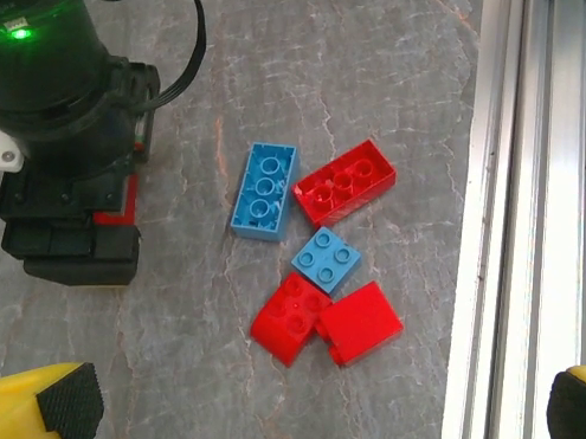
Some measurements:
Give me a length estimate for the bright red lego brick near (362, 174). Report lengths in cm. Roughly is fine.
6cm
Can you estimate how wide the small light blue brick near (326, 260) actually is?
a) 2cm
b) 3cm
b
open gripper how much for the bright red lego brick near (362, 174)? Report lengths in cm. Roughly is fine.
4cm
